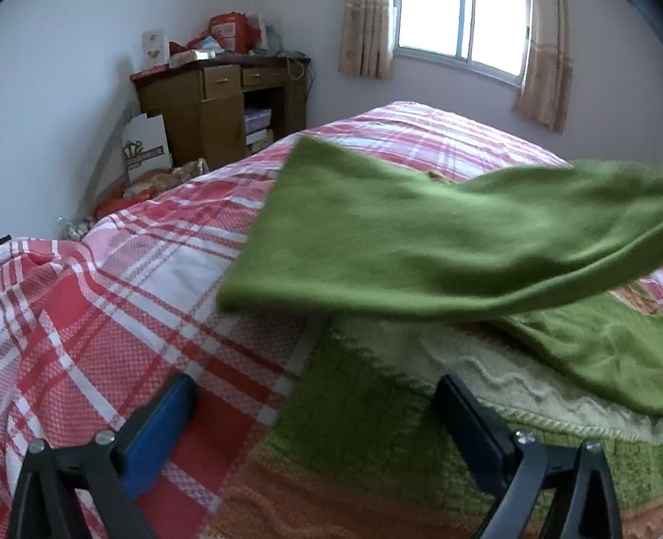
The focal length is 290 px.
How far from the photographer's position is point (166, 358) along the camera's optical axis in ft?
0.35

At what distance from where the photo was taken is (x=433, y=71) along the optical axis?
1579 millimetres

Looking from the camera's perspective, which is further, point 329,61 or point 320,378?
point 329,61

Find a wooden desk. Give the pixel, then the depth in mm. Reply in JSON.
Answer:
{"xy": [218, 101], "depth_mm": 1205}

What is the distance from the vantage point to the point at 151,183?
1.23 m

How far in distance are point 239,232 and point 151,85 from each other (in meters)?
1.64

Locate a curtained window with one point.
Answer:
[457, 17]

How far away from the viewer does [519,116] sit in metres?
1.49

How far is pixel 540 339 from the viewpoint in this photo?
0.400ft

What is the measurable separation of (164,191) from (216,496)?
4.708 ft

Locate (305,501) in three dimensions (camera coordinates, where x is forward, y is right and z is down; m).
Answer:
(0.069, -0.007, 0.074)

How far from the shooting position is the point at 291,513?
0.07m

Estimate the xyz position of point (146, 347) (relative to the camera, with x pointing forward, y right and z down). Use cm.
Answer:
(11.0, -8.7, 3.5)

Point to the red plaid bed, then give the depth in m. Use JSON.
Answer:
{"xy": [87, 313], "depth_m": 0.120}

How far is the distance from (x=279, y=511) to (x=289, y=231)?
12.5 centimetres

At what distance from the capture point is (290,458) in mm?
83

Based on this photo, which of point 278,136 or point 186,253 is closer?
point 186,253

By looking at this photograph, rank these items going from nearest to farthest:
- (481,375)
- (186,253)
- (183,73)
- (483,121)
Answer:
(481,375) → (186,253) → (183,73) → (483,121)

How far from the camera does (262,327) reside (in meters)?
0.12

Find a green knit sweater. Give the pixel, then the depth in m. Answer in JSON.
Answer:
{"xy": [368, 424], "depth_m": 0.094}

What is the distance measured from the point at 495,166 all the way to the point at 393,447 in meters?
0.48
